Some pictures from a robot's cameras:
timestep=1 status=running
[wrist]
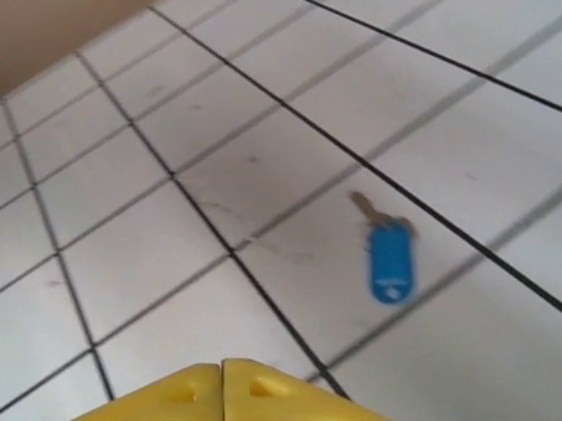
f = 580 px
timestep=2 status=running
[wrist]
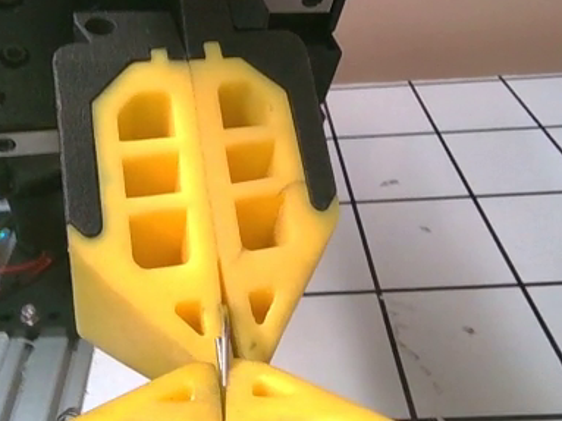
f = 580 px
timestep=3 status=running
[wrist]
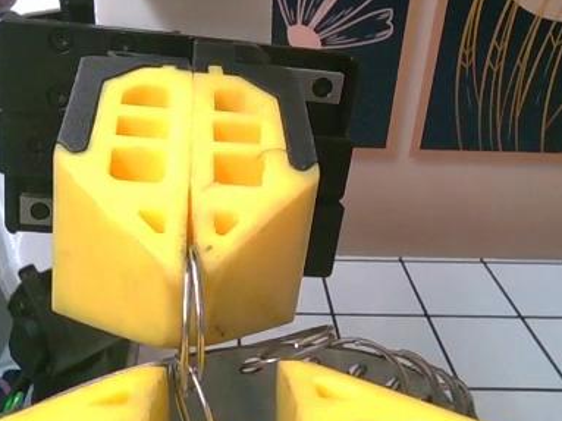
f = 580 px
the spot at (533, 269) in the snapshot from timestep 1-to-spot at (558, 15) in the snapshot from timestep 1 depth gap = 119 mm
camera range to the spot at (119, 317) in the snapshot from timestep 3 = 98 mm
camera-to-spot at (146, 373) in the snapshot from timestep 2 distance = 107 mm
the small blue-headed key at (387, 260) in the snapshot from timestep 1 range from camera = 311 mm
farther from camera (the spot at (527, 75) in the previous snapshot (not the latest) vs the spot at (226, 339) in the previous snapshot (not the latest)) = the spot at (527, 75) in the previous snapshot (not the latest)
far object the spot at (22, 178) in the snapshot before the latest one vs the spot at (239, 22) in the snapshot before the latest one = the spot at (22, 178) in the snapshot before the latest one
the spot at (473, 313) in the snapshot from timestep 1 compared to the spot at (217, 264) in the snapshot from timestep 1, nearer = the spot at (473, 313) in the snapshot from timestep 1
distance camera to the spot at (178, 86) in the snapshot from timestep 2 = 107 mm
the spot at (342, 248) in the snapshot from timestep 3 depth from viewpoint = 791 mm
